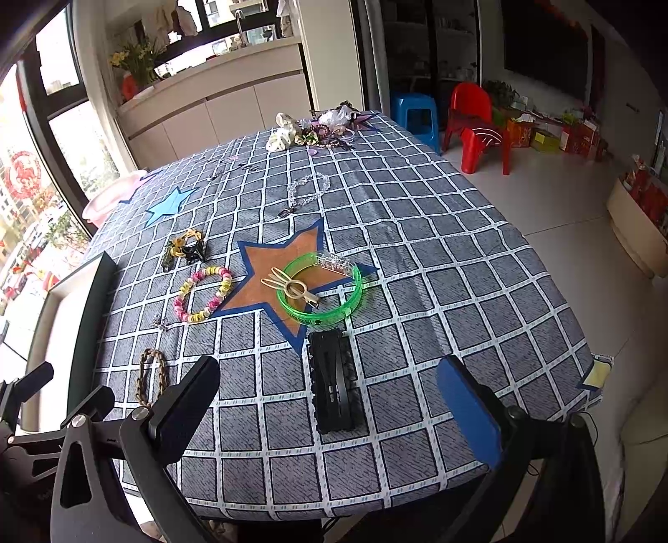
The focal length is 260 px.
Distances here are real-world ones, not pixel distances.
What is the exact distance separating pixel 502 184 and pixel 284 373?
1676mm

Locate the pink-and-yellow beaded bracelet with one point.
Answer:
(203,295)

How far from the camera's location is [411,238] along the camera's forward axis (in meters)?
0.258

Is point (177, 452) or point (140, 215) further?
point (140, 215)

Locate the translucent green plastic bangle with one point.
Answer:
(320, 295)

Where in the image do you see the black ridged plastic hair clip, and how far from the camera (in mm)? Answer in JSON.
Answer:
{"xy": [335, 381], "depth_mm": 178}

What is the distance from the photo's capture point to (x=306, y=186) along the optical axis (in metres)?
0.353

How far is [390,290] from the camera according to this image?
0.221 meters

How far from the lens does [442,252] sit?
0.240 meters

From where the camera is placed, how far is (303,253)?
0.264 meters

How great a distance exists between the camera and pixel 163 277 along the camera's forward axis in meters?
0.279

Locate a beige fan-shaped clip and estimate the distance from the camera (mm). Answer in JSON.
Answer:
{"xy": [288, 287], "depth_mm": 225}

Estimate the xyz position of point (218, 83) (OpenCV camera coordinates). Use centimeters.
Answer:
(-58.8, -109.2, 97.9)

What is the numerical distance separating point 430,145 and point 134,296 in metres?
1.730

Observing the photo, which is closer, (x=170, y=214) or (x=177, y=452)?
(x=177, y=452)

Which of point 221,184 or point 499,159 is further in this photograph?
point 499,159

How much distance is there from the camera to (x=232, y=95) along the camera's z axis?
1.057 m

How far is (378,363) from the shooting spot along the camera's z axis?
185mm

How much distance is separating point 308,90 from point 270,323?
57.12 inches

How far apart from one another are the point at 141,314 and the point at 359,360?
0.254 meters

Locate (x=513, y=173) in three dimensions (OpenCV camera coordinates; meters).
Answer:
(1.290, -0.771, 1.302)
